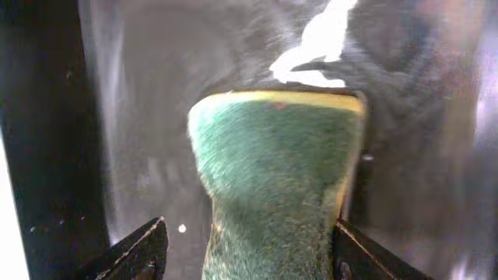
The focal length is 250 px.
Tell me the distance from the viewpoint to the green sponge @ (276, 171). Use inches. 3.5 in
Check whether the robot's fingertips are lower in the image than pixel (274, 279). no
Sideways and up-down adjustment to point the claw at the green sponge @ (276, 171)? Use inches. right by 0.4 in / up by 0.9 in
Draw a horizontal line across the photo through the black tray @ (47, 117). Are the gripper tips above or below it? below
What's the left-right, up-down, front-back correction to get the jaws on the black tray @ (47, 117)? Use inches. left by 3.3 in / up by 1.4 in / forward by 1.1 in
